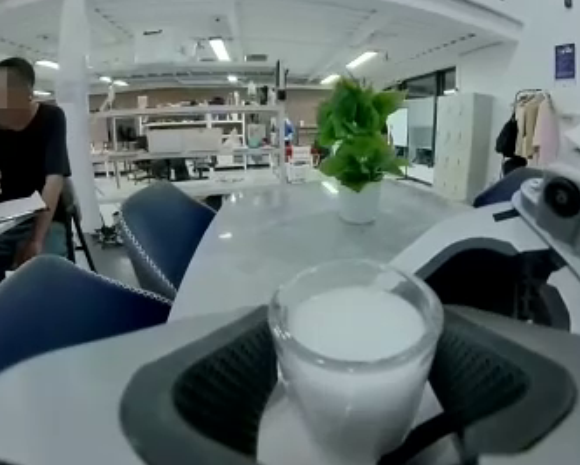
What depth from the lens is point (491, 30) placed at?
6.872ft

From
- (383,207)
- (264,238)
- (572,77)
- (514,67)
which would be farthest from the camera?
(514,67)

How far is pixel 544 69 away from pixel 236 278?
13.672 ft

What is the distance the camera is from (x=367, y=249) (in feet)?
1.531

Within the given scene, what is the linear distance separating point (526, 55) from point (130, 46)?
21.117 ft

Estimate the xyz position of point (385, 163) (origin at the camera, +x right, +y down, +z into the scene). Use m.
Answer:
(0.212, -0.153, 0.550)

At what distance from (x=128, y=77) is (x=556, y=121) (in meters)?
5.069

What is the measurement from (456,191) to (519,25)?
2.794 metres

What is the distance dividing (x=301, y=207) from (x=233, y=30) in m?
3.938

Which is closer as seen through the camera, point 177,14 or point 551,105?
point 551,105

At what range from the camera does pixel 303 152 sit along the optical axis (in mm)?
5237

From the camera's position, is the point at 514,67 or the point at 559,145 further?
the point at 514,67

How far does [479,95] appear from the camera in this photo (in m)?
2.890

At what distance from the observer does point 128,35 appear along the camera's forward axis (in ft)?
11.296

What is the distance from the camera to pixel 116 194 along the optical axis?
2764mm

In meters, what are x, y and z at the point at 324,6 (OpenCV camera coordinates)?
(0.304, -2.891, 2.619)

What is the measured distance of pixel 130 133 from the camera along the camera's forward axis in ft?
23.016

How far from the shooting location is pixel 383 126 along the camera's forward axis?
1.521 feet

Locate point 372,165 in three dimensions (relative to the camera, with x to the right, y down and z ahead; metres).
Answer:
(0.177, -0.144, 0.535)

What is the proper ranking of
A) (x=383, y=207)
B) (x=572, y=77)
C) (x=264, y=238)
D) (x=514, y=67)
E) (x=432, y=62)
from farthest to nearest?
1. (x=432, y=62)
2. (x=514, y=67)
3. (x=572, y=77)
4. (x=383, y=207)
5. (x=264, y=238)

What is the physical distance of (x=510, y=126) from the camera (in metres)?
2.362

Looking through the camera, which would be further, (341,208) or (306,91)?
(306,91)

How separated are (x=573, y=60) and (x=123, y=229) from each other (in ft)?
13.694
